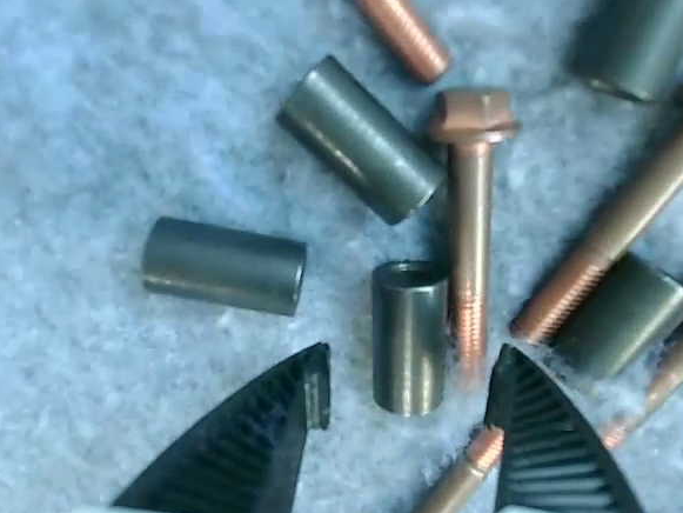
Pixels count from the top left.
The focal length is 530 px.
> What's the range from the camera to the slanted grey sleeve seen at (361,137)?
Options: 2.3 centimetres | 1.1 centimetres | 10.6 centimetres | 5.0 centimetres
10.6 centimetres
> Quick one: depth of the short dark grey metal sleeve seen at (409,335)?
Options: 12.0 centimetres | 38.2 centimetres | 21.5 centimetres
12.0 centimetres
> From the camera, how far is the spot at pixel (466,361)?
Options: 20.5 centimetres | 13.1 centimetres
13.1 centimetres
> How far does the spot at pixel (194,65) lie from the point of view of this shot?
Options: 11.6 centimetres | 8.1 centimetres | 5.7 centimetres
11.6 centimetres
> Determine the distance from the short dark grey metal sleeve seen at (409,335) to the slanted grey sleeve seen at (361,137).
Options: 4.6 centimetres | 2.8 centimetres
4.6 centimetres
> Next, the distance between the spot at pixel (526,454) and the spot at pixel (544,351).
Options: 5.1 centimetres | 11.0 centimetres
5.1 centimetres
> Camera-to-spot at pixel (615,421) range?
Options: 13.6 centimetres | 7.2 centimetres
13.6 centimetres
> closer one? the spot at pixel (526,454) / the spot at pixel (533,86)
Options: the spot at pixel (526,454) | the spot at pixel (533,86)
the spot at pixel (526,454)
